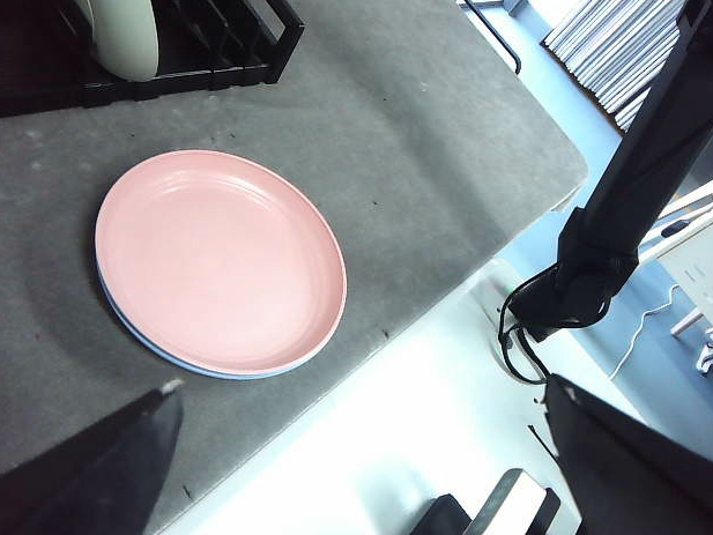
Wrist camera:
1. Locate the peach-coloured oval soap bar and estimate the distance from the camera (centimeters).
Not visible.
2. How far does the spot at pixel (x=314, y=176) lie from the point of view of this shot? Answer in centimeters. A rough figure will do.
56
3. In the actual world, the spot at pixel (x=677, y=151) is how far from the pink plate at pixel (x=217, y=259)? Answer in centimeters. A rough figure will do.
39
